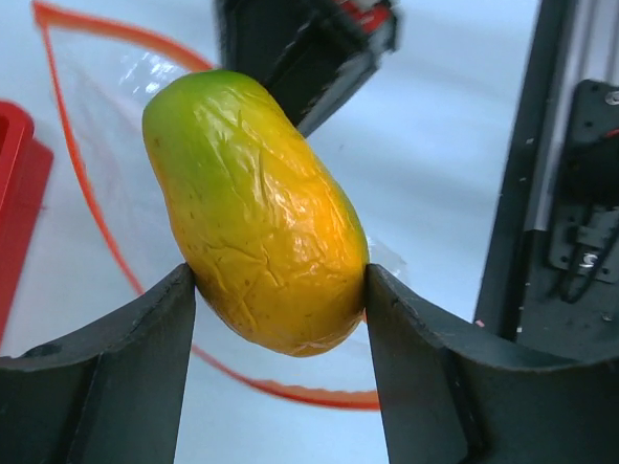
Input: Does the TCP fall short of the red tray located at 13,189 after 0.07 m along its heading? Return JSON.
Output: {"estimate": true}
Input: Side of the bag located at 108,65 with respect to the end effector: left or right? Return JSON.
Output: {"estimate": "left"}
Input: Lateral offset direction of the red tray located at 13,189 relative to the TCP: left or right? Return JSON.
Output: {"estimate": "left"}
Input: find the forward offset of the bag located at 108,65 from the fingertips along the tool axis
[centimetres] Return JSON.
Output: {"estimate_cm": 30.1}
